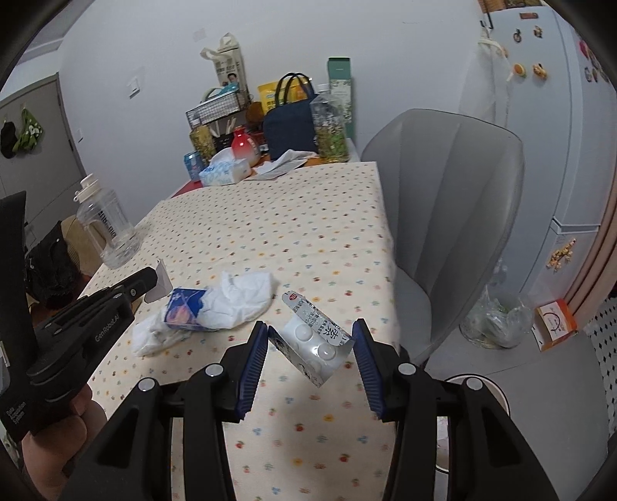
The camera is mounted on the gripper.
Q: Which is at a greater distance from the camera, the plastic bag at (489, 320) or the spot at pixel (263, 316)?
A: the plastic bag at (489, 320)
Q: Looking at this photo, what's the depth of the grey chair at (443, 216)? A rough figure will do. Say it as you would aloud.
A: forty-eight centimetres
Q: Compare the blue tissue pack at (185, 314) with the silver pill blister pack at (316, 343): which one is closer to the camera?
A: the silver pill blister pack
Q: I'm wondering how far the blue tissue pack at (185, 314) is from the silver pill blister pack at (316, 343). A rough figure will do. Say it as you would aloud.
A: nineteen centimetres
Q: Answer this for the image: the spot at pixel (120, 314) closer to the camera than the spot at pixel (394, 153)?
A: yep
Q: Please report the distance between the lens and the spot at pixel (220, 161). A rough figure will do. Say it as you would aloud.
A: sixty-two centimetres
Q: distance the spot at pixel (410, 196) and the plastic bag at (489, 320)
A rough figure will do. Say it as you would aloud.
A: sixty-four centimetres
Q: Let me know the depth of the spot at pixel (460, 394). A rough figure will do. Say it as you would aloud.
A: six centimetres
